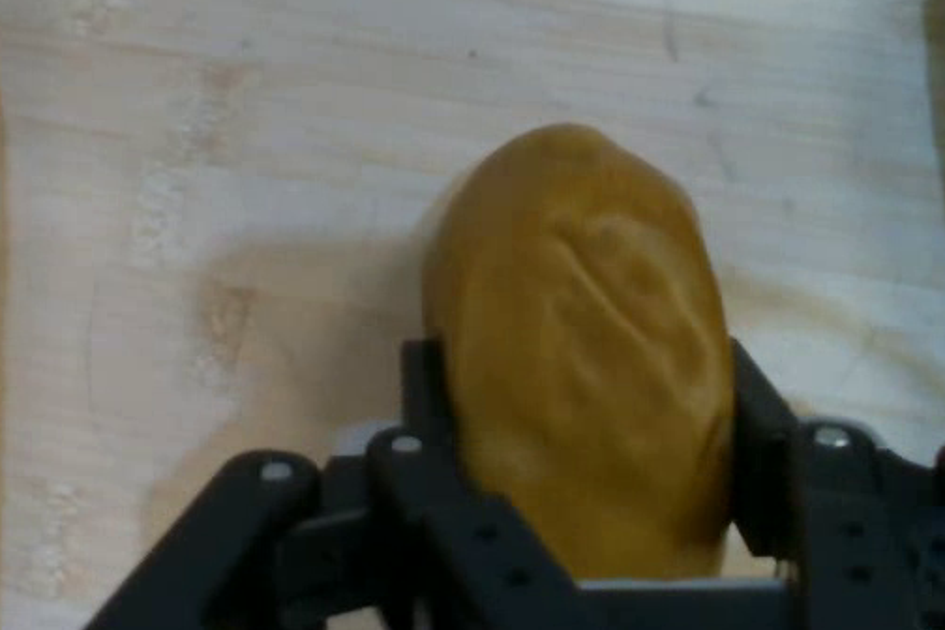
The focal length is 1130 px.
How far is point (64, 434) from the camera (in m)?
0.234
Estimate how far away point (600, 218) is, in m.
0.160
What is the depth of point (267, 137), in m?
0.237
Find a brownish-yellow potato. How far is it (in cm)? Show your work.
Location: (585, 340)
Endpoints: (454, 404), (725, 320)
Size in the image = √((725 - 454)² + (404 - 320)²) = 284 px
Actual size ≈ 4.0 cm
Depth = focal length × actual size / size in the image = 1130 × 4.0 / 284 = 15.9 cm
